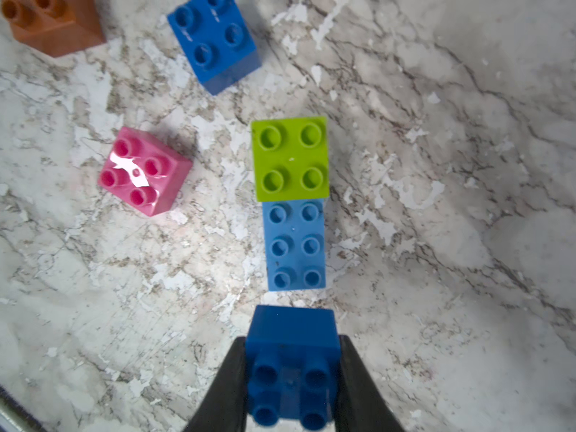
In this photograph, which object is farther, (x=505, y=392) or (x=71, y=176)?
(x=505, y=392)

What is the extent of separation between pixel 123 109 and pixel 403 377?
0.23 meters

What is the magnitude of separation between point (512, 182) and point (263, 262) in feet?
0.50

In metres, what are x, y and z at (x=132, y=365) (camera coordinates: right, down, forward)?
(-0.104, 0.093, 0.161)

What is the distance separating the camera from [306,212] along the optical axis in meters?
0.12

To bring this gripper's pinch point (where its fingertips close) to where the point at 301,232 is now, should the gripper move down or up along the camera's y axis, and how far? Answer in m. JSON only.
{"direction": "up", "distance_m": 0.042}

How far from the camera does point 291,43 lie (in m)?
0.13

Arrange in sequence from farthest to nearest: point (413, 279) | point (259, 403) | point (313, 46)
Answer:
point (413, 279), point (313, 46), point (259, 403)

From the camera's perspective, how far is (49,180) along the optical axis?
0.14m

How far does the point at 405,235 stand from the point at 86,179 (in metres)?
0.19

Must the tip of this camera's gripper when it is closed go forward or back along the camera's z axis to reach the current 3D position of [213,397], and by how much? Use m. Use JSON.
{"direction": "back", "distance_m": 0.037}

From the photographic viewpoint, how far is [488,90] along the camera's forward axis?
0.13 metres

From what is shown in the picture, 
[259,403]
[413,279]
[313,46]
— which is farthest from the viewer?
[413,279]

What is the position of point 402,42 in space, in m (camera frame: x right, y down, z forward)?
(0.061, -0.087, 0.130)

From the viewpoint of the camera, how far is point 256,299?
0.502 feet

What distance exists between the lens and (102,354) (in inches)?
6.28

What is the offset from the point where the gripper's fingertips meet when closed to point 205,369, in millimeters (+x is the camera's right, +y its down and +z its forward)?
(-55, 45, 66)

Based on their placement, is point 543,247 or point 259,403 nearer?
point 259,403

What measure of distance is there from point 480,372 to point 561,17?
0.20m

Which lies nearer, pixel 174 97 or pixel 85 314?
pixel 174 97

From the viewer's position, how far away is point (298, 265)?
126 millimetres

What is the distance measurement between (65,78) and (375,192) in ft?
0.60

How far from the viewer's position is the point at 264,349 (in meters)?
0.07

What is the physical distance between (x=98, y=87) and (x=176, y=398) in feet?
0.62

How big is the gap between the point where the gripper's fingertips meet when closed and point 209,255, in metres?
0.08

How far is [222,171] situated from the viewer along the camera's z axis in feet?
0.46

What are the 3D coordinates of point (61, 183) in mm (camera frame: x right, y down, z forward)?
(-135, -18, 142)
